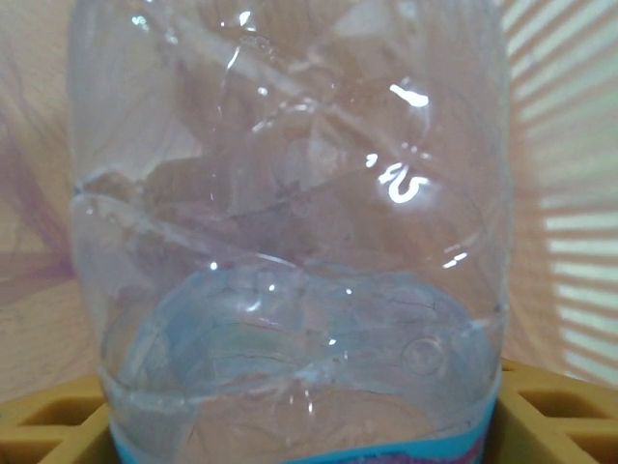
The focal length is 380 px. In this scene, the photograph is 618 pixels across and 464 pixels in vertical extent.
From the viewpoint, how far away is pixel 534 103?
28.4 cm

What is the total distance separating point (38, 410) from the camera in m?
0.066

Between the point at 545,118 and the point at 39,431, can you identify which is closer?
the point at 39,431

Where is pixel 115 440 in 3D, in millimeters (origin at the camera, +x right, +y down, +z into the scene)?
(-32, 36, 63)

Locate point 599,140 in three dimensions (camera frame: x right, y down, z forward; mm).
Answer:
(221, -67, 280)

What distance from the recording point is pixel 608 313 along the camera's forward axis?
0.278m

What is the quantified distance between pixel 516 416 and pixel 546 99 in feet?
0.976

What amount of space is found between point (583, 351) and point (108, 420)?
329 mm

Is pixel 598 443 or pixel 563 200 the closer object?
pixel 598 443

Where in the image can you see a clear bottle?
(290, 193)

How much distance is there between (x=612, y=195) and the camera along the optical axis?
10.99 inches

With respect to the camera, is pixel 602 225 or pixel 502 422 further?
pixel 602 225

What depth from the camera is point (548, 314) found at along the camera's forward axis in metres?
0.280

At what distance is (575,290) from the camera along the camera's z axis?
280mm

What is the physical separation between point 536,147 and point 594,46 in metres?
0.086

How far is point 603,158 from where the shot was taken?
280mm

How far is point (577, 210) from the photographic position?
281 mm

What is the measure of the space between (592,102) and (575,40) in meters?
0.049
